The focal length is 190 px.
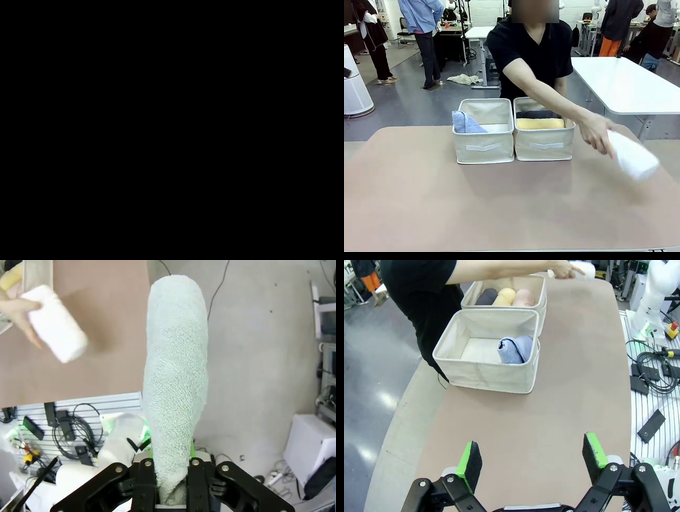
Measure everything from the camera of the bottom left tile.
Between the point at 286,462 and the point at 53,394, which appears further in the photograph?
the point at 286,462

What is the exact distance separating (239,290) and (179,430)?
1480 mm

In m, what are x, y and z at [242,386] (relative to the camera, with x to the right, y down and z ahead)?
(0.594, -0.030, 1.456)

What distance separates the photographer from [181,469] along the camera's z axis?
0.101 metres

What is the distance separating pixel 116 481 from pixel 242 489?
67 millimetres

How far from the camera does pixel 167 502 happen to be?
0.093 m

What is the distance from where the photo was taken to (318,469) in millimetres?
1045

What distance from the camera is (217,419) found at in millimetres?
1552

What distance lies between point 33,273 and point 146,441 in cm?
68.3

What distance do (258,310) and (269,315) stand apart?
0.098m

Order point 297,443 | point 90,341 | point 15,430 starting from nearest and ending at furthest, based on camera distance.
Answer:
point 90,341 < point 15,430 < point 297,443

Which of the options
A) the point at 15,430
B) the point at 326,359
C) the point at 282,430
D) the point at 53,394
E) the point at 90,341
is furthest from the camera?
the point at 282,430

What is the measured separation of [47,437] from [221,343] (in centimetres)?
131.6

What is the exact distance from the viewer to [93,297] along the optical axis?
492 millimetres

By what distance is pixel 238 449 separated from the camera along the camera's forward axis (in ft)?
5.303

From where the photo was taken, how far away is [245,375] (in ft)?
4.688

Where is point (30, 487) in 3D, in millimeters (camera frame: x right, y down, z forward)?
(-884, 624, 879)

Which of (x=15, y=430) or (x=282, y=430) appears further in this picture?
(x=282, y=430)

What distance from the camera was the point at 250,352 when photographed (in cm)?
137.5

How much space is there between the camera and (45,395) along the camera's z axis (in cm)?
60.2

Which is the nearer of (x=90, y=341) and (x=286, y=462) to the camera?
(x=90, y=341)

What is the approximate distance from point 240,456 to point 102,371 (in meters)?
1.546

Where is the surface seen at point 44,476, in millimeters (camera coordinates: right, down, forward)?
(-528, 369, 632)
